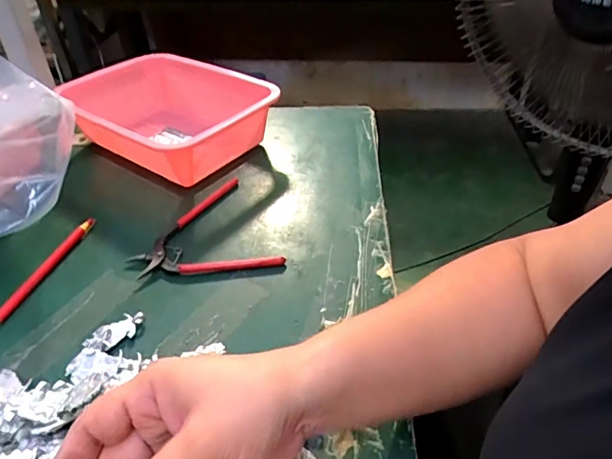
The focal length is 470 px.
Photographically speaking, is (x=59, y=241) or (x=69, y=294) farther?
(x=59, y=241)

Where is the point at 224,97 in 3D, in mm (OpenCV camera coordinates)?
(-112, -180, 641)

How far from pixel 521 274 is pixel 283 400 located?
0.19 metres

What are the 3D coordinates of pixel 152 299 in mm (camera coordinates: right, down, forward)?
(-139, 63, 423)

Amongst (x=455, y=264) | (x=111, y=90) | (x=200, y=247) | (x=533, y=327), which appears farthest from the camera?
(x=111, y=90)

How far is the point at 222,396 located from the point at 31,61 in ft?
1.80

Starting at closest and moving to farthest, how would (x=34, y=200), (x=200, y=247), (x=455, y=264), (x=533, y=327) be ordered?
(x=533, y=327) → (x=455, y=264) → (x=34, y=200) → (x=200, y=247)

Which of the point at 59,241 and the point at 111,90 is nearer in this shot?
the point at 59,241

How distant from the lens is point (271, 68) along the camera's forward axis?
210.3 cm

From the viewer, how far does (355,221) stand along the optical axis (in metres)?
0.50

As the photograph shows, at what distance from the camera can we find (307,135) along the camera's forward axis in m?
0.64

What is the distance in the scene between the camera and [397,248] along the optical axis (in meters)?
1.49

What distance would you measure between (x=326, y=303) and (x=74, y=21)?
1479mm

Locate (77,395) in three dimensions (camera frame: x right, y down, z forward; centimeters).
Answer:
(-15.0, 10.9, 30.7)

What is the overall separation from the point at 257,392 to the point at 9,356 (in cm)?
27.5

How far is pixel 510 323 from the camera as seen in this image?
296 mm

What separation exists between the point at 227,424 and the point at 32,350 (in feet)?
0.86

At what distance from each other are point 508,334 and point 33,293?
410 mm

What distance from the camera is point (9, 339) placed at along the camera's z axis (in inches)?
15.67

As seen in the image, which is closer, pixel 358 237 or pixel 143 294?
pixel 143 294

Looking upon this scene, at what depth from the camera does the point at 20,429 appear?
0.946 feet

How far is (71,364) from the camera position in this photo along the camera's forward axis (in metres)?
0.37

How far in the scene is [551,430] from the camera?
0.20 meters
